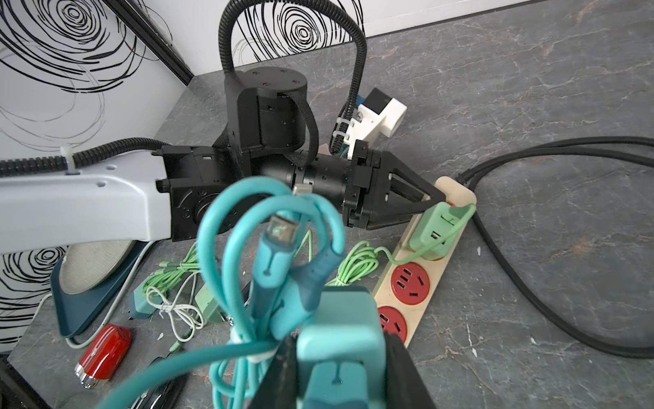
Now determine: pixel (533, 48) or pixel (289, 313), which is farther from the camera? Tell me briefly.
I think pixel (533, 48).

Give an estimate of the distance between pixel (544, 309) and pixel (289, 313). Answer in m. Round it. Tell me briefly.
I'd say 0.26 meters.

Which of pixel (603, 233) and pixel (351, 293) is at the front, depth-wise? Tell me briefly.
Pixel (351, 293) is the nearer one.

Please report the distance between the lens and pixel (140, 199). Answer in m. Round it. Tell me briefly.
About 0.22 meters.

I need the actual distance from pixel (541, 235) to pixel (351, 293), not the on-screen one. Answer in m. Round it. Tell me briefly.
It comes to 0.26 meters.

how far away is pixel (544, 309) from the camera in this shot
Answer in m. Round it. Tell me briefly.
It's roughly 0.23 meters from the lens.

